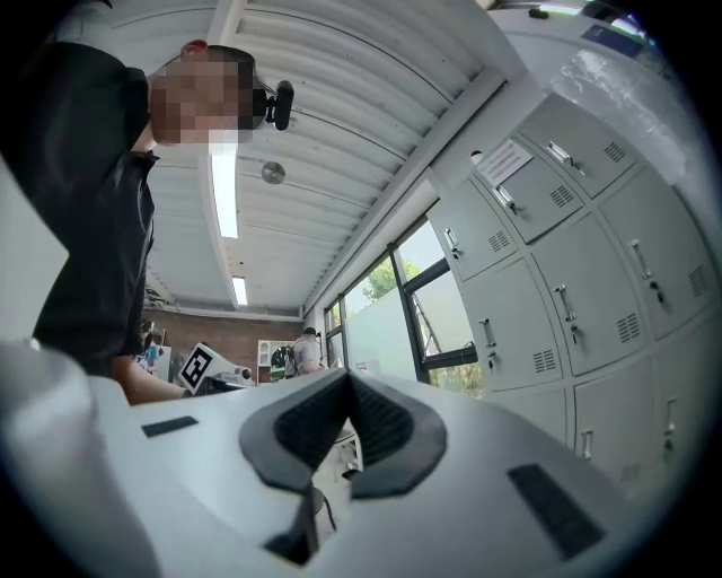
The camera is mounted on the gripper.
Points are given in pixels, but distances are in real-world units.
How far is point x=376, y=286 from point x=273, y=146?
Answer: 2.17 metres.
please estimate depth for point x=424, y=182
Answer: 1.44 metres.
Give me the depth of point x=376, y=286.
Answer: 2.60 metres.
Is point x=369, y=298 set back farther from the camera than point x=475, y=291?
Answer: Yes.
